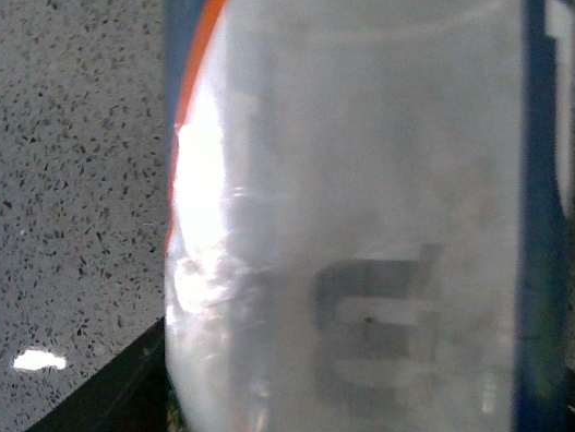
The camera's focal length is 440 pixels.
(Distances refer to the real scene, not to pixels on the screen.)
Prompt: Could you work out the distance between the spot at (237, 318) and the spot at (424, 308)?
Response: Around 1.2 inches.

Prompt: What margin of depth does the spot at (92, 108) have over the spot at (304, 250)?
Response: Around 3.3 inches.

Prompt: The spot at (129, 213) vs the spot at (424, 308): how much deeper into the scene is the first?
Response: Around 3.2 inches.

